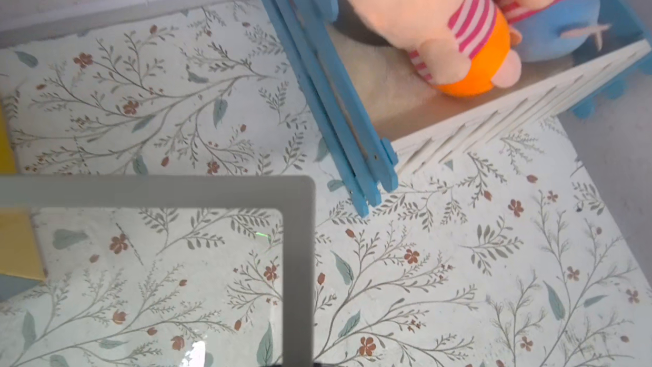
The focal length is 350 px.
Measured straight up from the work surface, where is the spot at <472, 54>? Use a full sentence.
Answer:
The spot at <472, 54> is 11.0 centimeters above the work surface.
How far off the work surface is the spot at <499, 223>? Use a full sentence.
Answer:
The spot at <499, 223> is 0.0 centimeters above the work surface.
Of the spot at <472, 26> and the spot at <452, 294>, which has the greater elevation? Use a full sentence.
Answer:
The one that's higher is the spot at <472, 26>.
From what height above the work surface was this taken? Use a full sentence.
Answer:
The camera is 34.3 centimeters above the work surface.
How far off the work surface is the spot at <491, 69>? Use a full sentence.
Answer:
Relative to the work surface, the height of the spot at <491, 69> is 10.3 centimeters.
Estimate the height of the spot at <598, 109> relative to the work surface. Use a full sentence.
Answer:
Measured up from the work surface, the spot at <598, 109> is at 2.1 centimeters.
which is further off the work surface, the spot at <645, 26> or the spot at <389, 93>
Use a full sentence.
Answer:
The one that's higher is the spot at <645, 26>.
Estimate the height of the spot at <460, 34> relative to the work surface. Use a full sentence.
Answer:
The spot at <460, 34> is 11.7 centimeters above the work surface.
